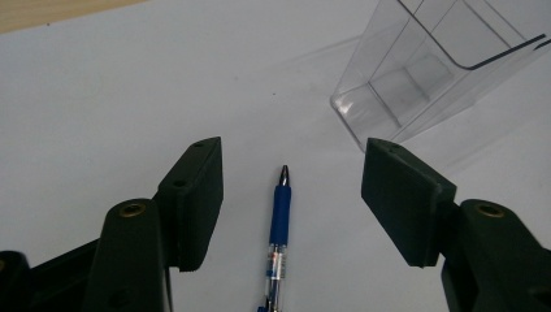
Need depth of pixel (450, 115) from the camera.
~229 millimeters
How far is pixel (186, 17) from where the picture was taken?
~248 millimeters
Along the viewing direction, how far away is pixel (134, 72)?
~218 millimeters
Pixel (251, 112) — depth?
~217 millimeters
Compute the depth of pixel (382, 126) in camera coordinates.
~195 millimeters
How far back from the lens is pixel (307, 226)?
~187 millimeters
